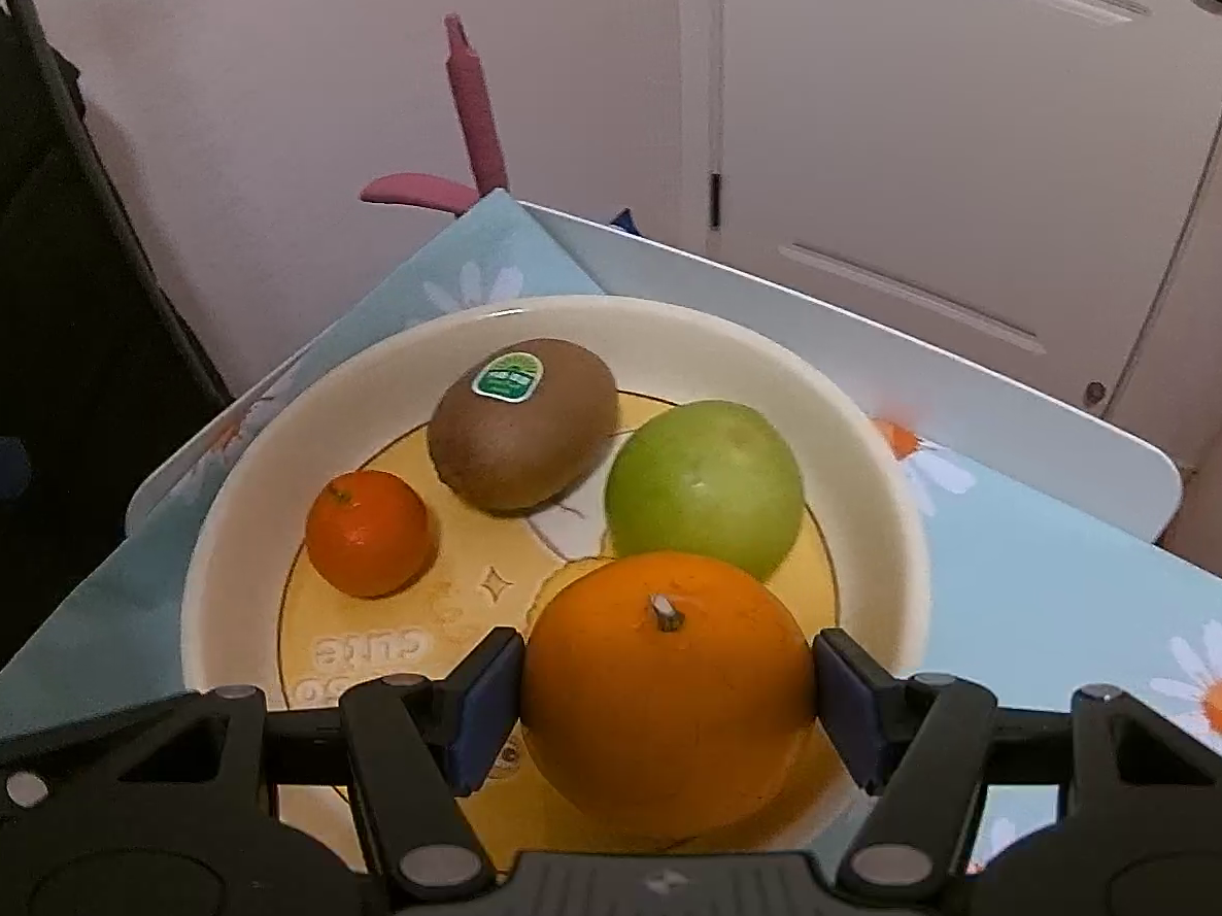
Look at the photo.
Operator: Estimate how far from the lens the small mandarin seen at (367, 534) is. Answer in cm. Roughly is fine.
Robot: 20 cm
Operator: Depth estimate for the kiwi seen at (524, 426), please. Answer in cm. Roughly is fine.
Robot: 21 cm
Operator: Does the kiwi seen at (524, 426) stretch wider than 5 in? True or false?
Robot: False
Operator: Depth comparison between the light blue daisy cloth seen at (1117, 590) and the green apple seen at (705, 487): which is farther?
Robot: The light blue daisy cloth
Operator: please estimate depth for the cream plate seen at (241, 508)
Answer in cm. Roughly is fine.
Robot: 21 cm
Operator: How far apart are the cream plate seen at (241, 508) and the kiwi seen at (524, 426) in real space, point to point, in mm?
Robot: 92 mm
